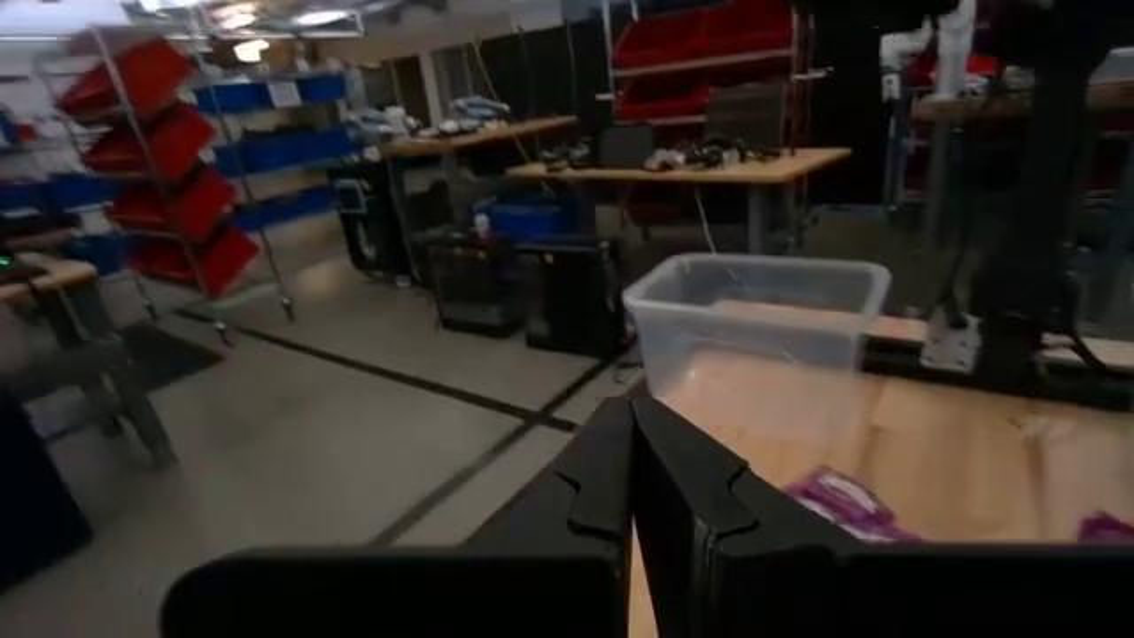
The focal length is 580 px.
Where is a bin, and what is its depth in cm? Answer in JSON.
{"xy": [753, 321], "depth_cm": 55.2}
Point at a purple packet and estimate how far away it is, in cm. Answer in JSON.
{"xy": [828, 488], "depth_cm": 51.1}
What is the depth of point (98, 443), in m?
2.509
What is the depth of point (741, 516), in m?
0.063
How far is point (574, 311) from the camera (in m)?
2.750
